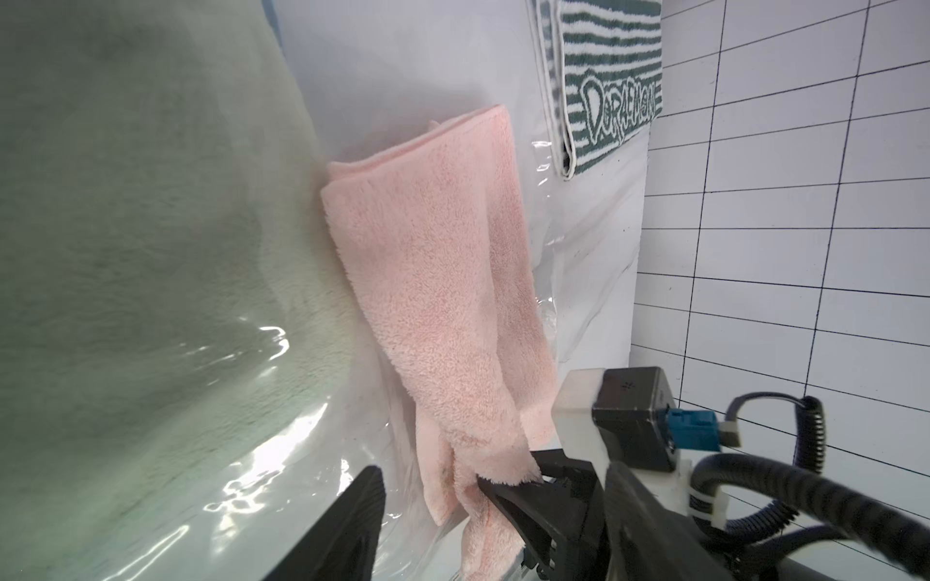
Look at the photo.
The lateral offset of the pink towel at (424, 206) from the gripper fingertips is 2.6 cm left.
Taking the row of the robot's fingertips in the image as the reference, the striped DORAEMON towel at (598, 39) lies above it.
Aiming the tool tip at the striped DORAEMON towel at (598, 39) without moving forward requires 13.2 cm right and 15.7 cm up.
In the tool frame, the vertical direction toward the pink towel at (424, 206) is up.
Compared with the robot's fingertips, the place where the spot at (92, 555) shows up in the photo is lower.
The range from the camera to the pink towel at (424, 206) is 16.0 cm.
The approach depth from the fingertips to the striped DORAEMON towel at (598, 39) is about 37.0 cm.
